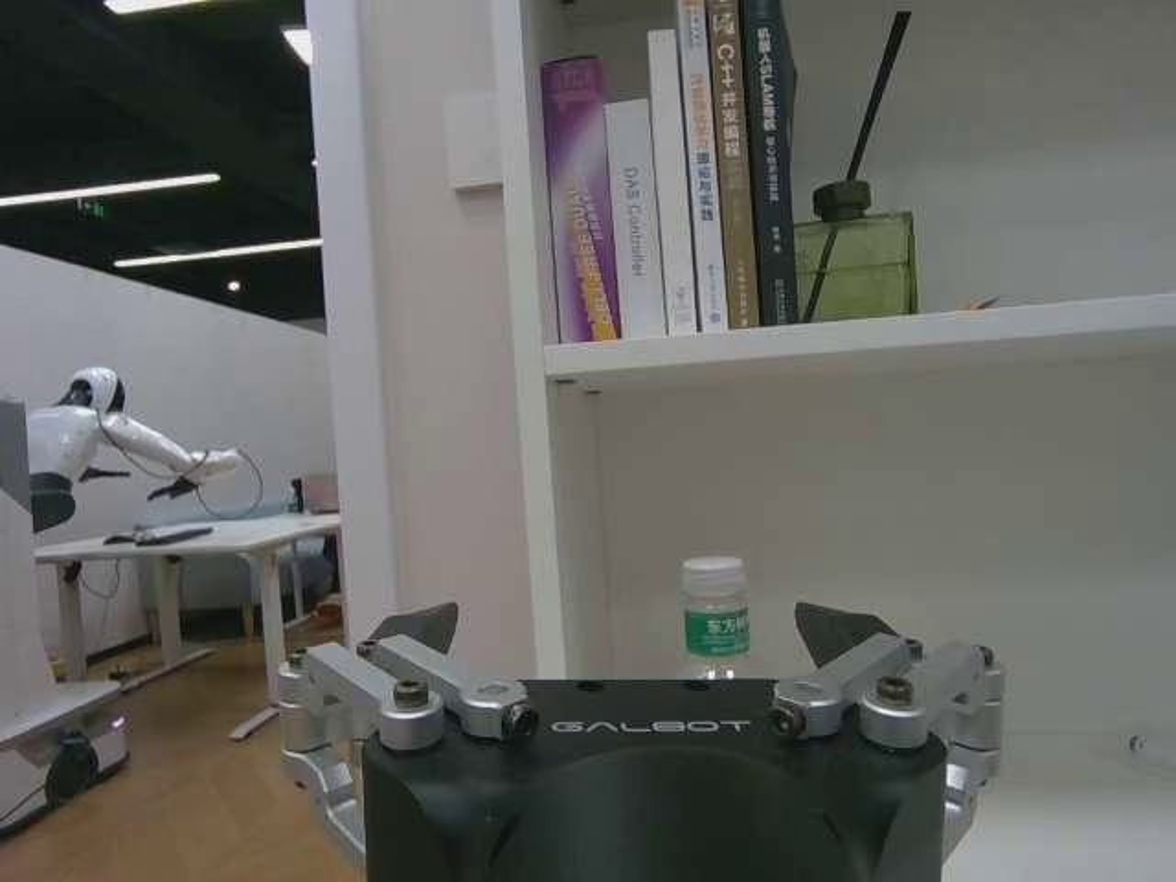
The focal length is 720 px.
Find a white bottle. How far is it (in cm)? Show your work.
Position in the image: (717, 625)
Edges: (684, 618), (748, 618)
Size in the image = 748 - 684 = 64 px
Real size ≈ 4.0 cm
Depth = focal length × real size / size in the image = 720 × 4.0 / 64 = 45.0 cm
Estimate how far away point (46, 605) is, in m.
3.104
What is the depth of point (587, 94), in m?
0.491
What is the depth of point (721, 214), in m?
0.475
